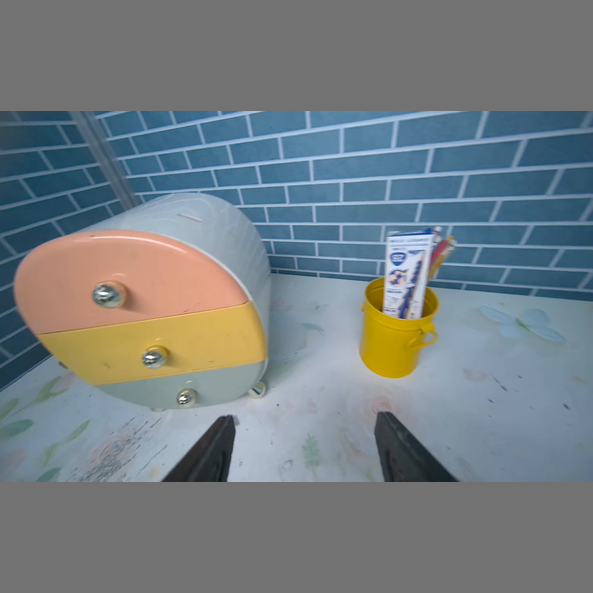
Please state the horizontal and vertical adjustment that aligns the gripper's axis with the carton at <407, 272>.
135mm to the right and 3mm up.
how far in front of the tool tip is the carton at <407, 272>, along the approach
191mm.
